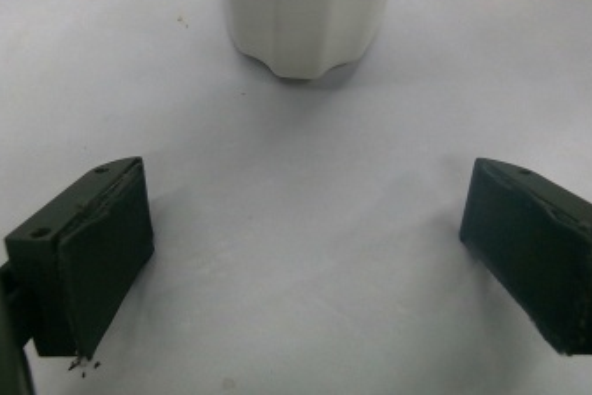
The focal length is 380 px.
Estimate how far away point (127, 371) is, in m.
0.089
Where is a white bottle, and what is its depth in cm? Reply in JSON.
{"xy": [304, 16], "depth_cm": 9.9}
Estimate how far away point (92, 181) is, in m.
0.079
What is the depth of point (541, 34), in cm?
13.4
